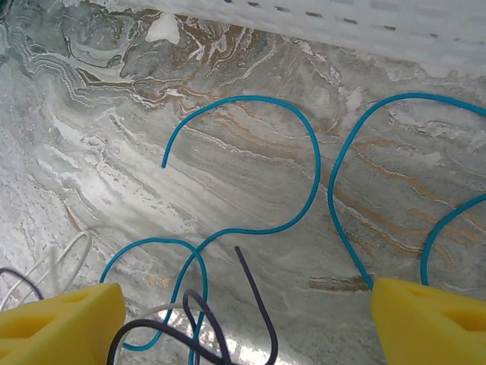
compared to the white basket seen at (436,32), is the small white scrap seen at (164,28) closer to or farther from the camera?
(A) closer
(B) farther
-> B
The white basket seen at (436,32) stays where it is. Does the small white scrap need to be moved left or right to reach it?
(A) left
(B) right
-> B
